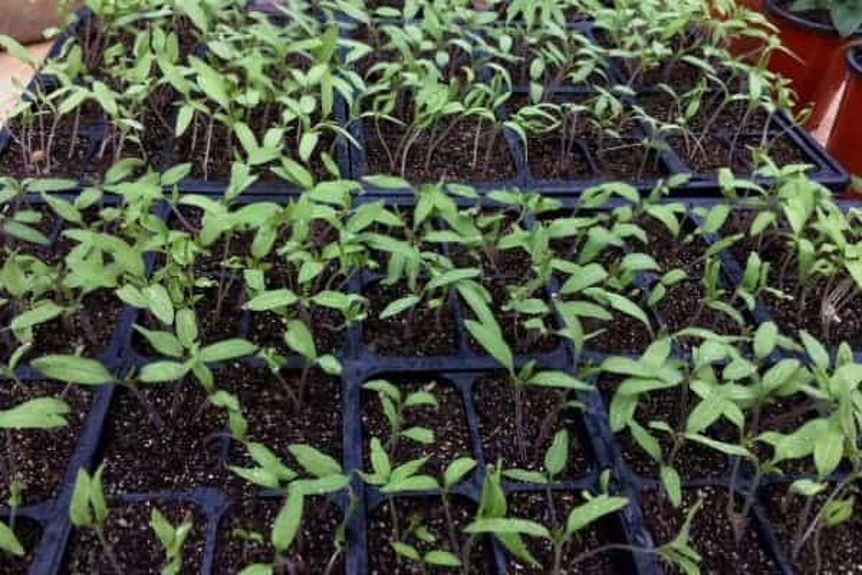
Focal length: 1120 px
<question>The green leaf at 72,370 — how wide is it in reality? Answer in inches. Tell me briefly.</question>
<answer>In reality, the green leaf at 72,370 is 0.4 inches wide.</answer>
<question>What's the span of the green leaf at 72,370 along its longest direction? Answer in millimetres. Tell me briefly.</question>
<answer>The longest measurement of the green leaf at 72,370 is around 30 millimetres.</answer>
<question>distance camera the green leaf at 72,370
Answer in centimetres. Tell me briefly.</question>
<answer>The distance between the lens and the green leaf at 72,370 is 41.3 centimetres.</answer>
